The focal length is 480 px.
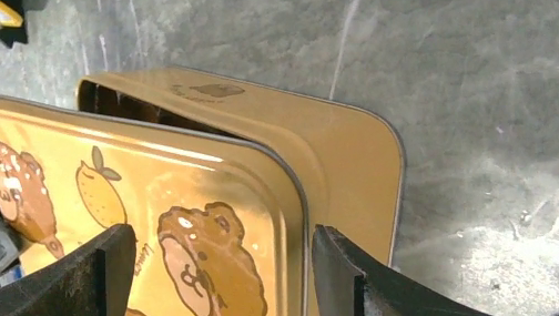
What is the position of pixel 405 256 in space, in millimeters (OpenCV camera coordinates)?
(50, 40, 198)

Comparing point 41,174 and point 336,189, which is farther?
point 41,174

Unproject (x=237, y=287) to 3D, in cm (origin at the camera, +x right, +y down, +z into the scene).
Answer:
(-1.4, 4.3, 15.9)

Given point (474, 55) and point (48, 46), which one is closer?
point (474, 55)

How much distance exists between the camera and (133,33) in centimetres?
32.3

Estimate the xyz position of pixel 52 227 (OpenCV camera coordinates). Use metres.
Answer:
(-0.111, 0.034, 0.225)

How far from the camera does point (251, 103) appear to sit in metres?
0.201

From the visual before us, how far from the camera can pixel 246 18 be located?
238 millimetres

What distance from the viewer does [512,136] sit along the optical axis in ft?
0.519

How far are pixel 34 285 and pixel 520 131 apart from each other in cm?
14.4

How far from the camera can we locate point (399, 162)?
191 mm

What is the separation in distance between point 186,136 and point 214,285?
5.3 centimetres

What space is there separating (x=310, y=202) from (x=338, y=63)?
0.077 m

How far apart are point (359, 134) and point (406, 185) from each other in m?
0.031

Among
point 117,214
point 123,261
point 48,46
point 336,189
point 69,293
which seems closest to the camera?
point 69,293

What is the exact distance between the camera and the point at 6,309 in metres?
0.078

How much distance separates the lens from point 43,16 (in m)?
0.444

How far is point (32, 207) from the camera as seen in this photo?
0.752 ft

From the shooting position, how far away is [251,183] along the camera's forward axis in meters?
0.139

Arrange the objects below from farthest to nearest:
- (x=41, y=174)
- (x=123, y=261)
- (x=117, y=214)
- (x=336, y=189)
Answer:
(x=41, y=174)
(x=117, y=214)
(x=336, y=189)
(x=123, y=261)

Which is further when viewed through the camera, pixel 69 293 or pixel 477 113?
pixel 477 113

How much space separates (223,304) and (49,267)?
7.6 centimetres

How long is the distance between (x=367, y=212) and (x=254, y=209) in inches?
2.19
